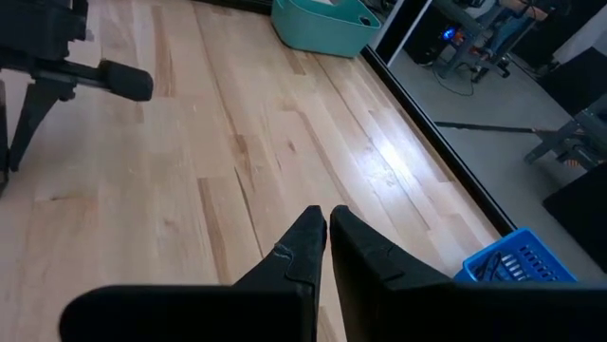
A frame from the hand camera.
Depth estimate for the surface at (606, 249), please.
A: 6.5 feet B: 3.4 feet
A: 6.5 feet
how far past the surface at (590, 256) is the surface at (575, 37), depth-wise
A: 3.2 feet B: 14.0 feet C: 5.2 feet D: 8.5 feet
C: 5.2 feet
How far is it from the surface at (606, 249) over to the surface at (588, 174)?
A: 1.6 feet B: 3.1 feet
A: 1.6 feet
